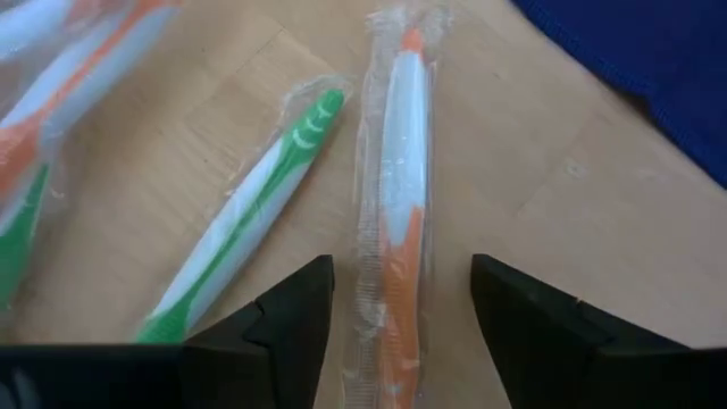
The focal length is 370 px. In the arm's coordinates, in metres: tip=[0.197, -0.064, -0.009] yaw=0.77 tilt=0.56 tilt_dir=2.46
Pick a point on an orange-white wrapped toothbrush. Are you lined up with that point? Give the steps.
Orange-white wrapped toothbrush: at (400, 170)
Spot straight below the gripper: (400, 268)
Offset right in the image ≈ 0.000 m
Offset up in the image ≈ 0.028 m
Image right, in the arm's axes = (cos(yaw), sin(yaw)) = (cos(0.77), sin(0.77)) = (0.718, 0.696)
Image up, in the arm's axes = (-sin(yaw), cos(yaw)) = (-0.696, 0.718)
Move = offset right × image right + offset up × image up = 0.000 × (0.718, 0.696) + 0.028 × (-0.696, 0.718) = (-0.019, 0.020) m
New position = tip + move = (0.197, -0.064) + (-0.019, 0.020) = (0.178, -0.044) m
Length of the move = √((-0.019)² + 0.020²) = 0.028 m
Lined up (within 0.02 m)? 0.028 ≥ 0.02, so no
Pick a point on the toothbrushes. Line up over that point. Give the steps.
Toothbrushes: at (392, 193)
Spot straight below the gripper: (400, 268)
Offset right in the image ≈ -0.002 m
Offset up in the image ≈ 0.021 m
Image right, in the arm's axes = (cos(yaw), sin(yaw)) = (cos(0.77), sin(0.77)) = (0.718, 0.696)
Image up, in the arm's axes = (-sin(yaw), cos(yaw)) = (-0.696, 0.718)
Move = offset right × image right + offset up × image up = -0.002 × (0.718, 0.696) + 0.021 × (-0.696, 0.718) = (-0.016, 0.014) m
New position = tip + move = (0.197, -0.064) + (-0.016, 0.014) = (0.181, -0.050) m
Length of the move = √((-0.016)² + 0.014²) = 0.021 m
Lined up already (within 0.02 m)? 0.021 ≥ 0.02, so no
